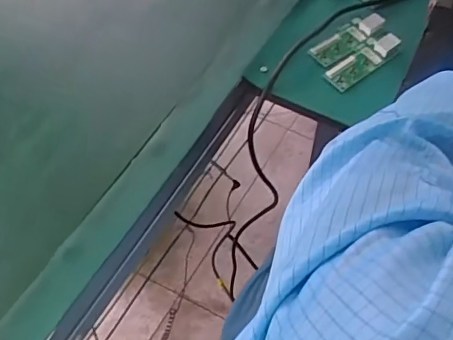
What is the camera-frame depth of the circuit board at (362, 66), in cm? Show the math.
Opposite edges: (330, 85), (399, 38)
Physical size parallel to the image plane ≈ 9.2 cm
Size in pixels = √((399 − 330)² + (85 − 38)²) = 83 px
Focal length ≈ 490 px
Distance from the camera = focal length × physical size ÷ size in pixels = 490 × 9.2 ÷ 83 = 54.3 cm
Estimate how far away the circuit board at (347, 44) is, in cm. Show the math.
Opposite edges: (316, 62), (381, 16)
Physical size parallel to the image plane ≈ 9.0 cm
Size in pixels = √((381 − 316)² + (62 − 16)²) = 80 px
Distance from the camera = focal length × physical size ÷ size in pixels = 490 × 9.0 ÷ 80 = 55.1 cm
